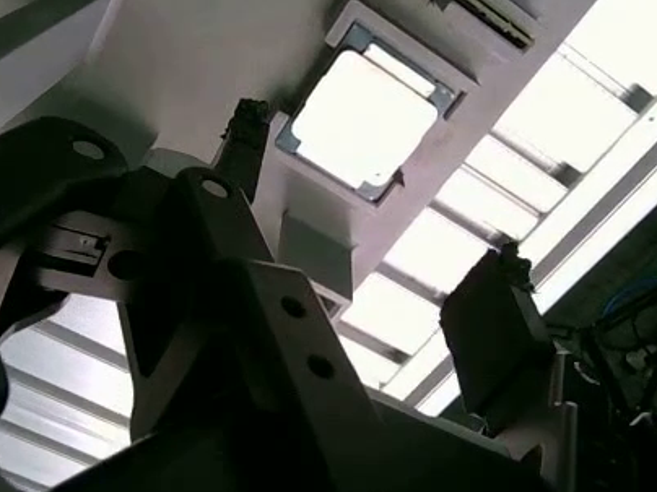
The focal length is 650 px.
Q: Farther one, pixel (x=508, y=161) or pixel (x=91, y=349)?
A: Pixel (x=91, y=349).
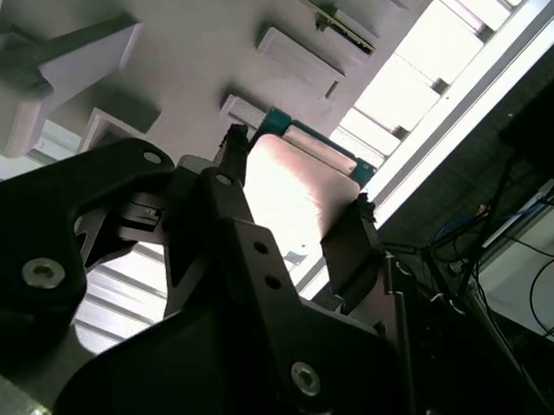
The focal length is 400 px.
Q: Farther one, pixel (x=151, y=39) or pixel (x=521, y=177)?
A: Pixel (x=521, y=177).
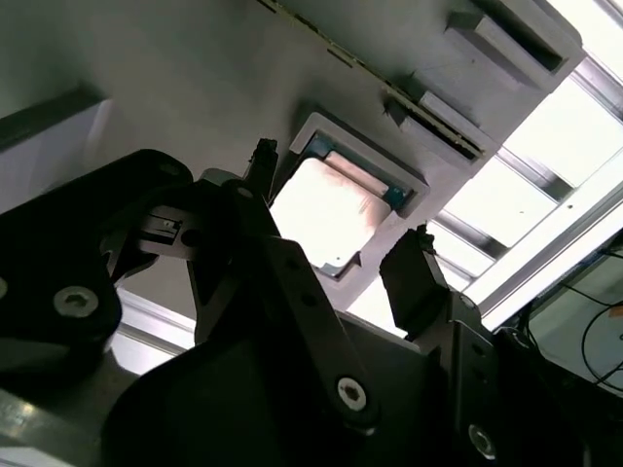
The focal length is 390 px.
Q: Farther one, pixel (x=580, y=211) or pixel (x=119, y=19)?
A: Pixel (x=580, y=211).
